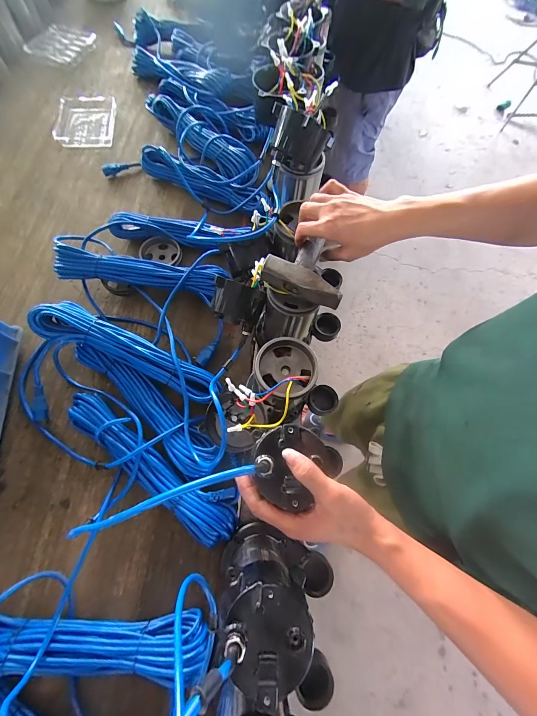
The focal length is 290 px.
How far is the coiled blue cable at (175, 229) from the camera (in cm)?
67.0
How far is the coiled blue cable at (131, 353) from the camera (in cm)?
53.5
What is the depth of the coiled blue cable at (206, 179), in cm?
72.5
